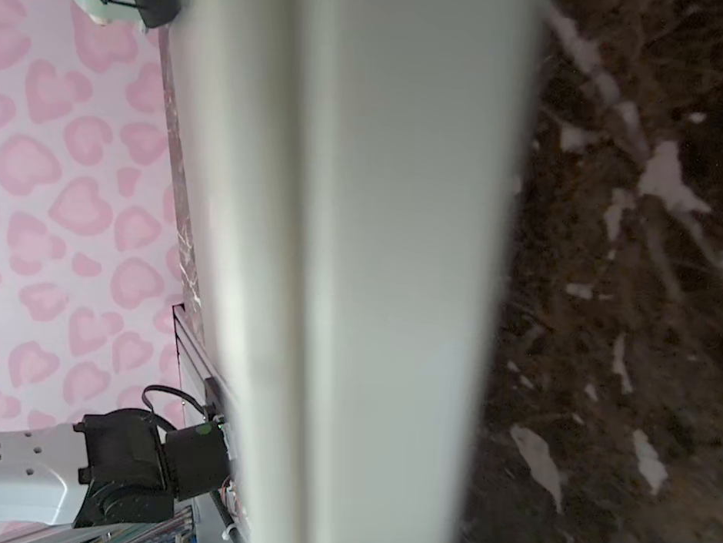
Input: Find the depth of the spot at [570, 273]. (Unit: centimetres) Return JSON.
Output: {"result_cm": 15.1}
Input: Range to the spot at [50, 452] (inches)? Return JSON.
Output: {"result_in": 15.7}
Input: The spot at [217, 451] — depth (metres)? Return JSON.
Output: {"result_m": 0.485}
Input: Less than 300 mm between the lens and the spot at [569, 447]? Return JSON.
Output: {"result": true}
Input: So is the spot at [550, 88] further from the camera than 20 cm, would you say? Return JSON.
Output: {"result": false}
